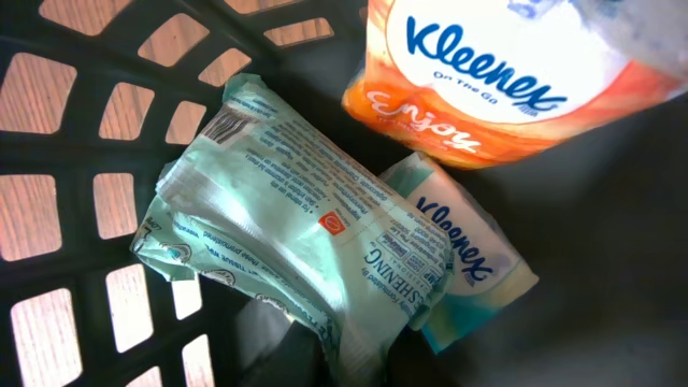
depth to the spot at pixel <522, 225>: 12.6 cm
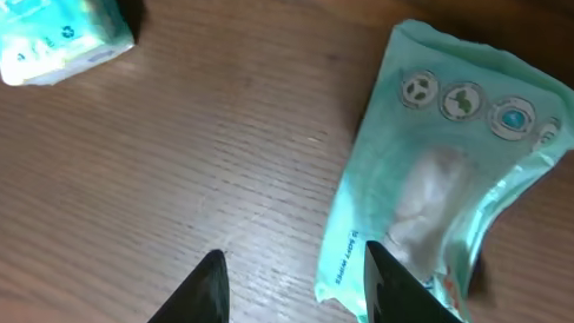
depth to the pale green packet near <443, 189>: 12.5 cm
